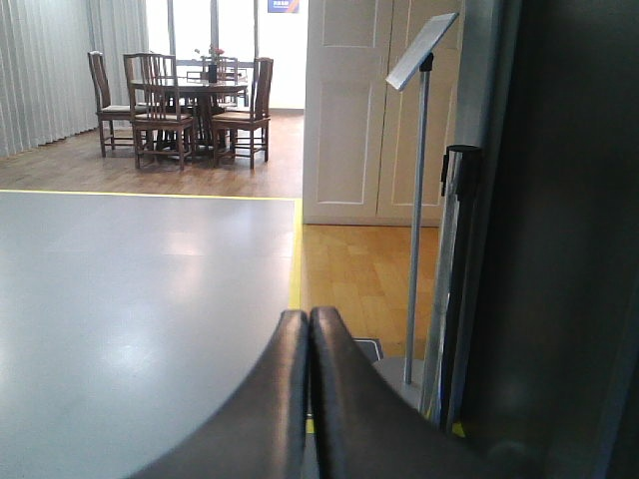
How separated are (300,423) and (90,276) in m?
2.62

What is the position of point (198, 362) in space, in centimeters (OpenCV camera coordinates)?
(-39.3, 52.2, 177.8)

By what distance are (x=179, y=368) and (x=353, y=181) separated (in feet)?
6.13

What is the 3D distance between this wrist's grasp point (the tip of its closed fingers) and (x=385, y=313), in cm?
209.9

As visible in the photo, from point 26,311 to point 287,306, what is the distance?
111.0cm

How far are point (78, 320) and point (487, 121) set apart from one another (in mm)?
1763

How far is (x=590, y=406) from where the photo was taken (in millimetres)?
738

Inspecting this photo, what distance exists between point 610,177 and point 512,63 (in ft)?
1.49

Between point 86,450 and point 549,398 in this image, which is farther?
point 86,450

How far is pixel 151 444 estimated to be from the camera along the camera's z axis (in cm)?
140.2

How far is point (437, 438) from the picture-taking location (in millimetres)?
65

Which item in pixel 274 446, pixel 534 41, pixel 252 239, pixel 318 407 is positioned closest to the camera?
pixel 274 446

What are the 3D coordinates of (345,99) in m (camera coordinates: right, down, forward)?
(0.238, -0.740, 3.087)

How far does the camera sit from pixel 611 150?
29.08 inches

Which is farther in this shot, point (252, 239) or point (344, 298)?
point (252, 239)

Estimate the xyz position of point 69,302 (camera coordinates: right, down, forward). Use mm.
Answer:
(-1054, 378, 2197)

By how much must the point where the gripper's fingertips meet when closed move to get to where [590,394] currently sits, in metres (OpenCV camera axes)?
(0.421, 0.235, 0.620)

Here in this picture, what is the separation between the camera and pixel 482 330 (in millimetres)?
1266

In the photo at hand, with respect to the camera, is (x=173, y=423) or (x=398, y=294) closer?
(x=173, y=423)

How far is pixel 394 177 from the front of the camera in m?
3.23

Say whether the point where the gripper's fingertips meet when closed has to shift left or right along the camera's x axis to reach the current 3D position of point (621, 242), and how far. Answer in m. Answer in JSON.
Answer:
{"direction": "right", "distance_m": 0.439}

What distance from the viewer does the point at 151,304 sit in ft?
7.17

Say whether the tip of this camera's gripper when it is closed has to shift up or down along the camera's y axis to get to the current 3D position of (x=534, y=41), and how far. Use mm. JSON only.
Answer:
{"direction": "up", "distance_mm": 381}

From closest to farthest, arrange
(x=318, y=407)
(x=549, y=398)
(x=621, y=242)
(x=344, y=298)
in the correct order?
(x=318, y=407), (x=621, y=242), (x=549, y=398), (x=344, y=298)

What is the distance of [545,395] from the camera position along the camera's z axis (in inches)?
34.21

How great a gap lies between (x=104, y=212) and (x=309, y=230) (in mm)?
1451

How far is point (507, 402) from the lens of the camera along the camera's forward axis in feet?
3.66
